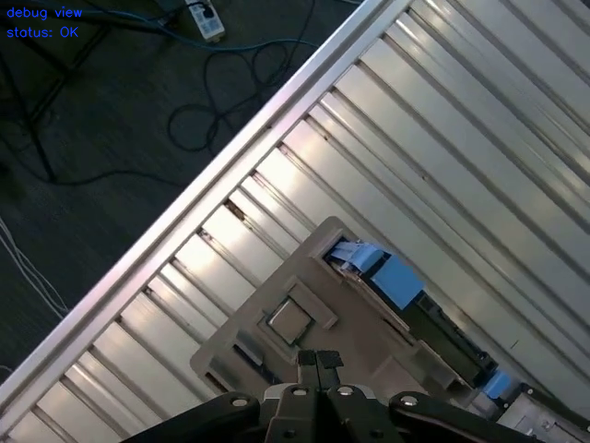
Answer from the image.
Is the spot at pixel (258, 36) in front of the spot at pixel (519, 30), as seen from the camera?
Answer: Nope
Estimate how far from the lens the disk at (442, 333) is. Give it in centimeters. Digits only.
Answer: 21.9
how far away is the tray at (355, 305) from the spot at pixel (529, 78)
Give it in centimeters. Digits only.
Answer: 30.5
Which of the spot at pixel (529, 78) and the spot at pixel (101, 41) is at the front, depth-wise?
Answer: spot at pixel (529, 78)
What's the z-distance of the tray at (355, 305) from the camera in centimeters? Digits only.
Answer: 36.4
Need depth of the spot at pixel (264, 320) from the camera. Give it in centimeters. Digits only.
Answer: 35.3
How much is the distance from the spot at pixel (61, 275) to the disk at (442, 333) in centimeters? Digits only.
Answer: 129.7
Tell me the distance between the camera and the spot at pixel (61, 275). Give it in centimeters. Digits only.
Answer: 119.1
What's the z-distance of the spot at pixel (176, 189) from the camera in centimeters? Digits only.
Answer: 120.8
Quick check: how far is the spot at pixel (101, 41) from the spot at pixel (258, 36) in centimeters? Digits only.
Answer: 52.2
